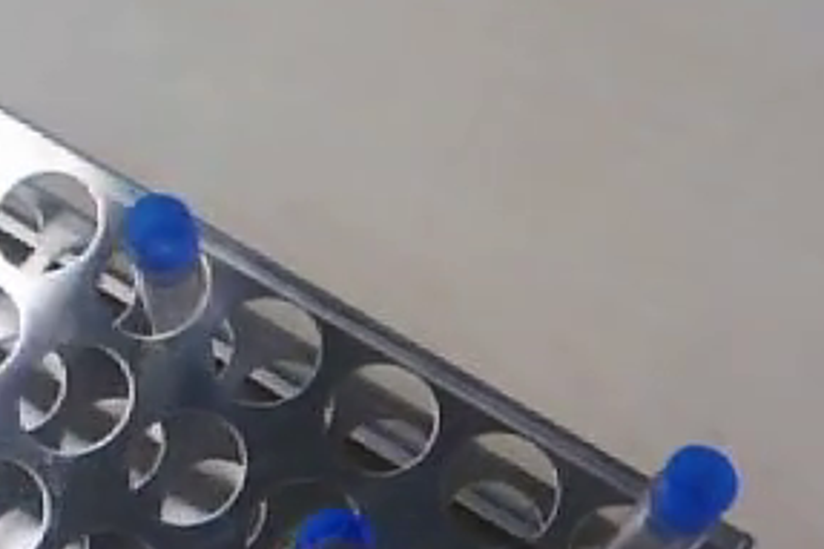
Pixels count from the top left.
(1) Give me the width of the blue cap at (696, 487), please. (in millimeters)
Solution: 12 millimetres
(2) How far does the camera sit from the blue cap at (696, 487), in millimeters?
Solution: 219 millimetres
